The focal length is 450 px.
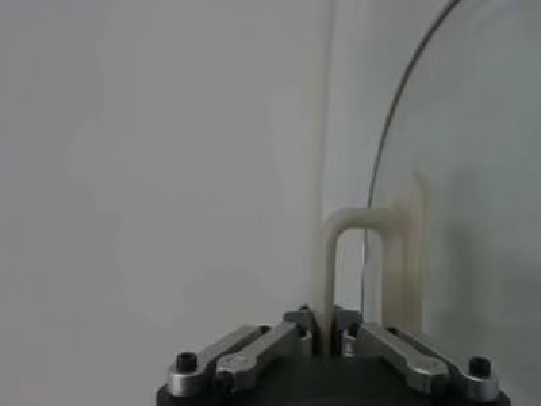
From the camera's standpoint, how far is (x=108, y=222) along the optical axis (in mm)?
510

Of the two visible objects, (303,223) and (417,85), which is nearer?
(417,85)

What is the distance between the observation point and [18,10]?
50.7 cm

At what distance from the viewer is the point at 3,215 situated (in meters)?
0.502

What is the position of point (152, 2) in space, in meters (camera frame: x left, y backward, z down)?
(0.134, -0.519, -0.229)

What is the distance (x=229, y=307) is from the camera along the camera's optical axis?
517mm

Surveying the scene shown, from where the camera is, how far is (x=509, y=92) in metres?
0.196

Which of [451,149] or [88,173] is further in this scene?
[88,173]

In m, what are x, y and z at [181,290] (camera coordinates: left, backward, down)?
(0.100, -0.514, 0.099)

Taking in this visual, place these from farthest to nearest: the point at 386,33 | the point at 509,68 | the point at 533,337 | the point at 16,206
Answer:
the point at 16,206 → the point at 386,33 → the point at 509,68 → the point at 533,337

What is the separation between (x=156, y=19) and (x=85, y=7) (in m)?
0.077

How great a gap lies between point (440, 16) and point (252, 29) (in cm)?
30.5

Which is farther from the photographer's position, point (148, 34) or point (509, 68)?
point (148, 34)

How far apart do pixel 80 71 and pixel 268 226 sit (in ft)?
0.895

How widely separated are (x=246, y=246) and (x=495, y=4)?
0.370m

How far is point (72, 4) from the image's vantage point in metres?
0.512

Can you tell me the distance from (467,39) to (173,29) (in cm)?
37.6

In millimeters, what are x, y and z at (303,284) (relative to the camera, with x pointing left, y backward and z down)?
(-40, -523, 96)

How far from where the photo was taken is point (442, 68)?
0.843 feet

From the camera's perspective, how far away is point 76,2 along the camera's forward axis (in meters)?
0.512

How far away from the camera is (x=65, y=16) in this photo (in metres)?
0.511

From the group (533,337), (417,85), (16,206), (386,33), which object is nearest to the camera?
(533,337)

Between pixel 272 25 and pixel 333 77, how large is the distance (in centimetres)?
9.8
